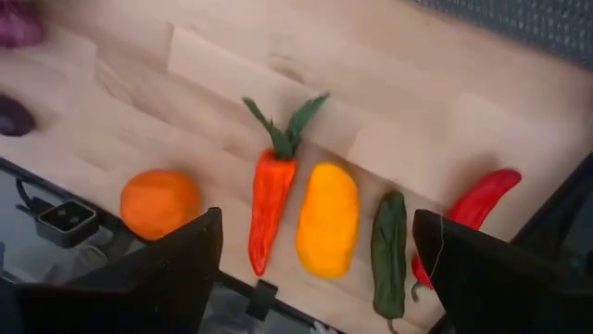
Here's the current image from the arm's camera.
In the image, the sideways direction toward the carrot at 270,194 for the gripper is left.
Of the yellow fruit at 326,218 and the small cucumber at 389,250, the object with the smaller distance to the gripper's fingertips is the yellow fruit.
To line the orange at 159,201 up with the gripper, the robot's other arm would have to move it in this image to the right.
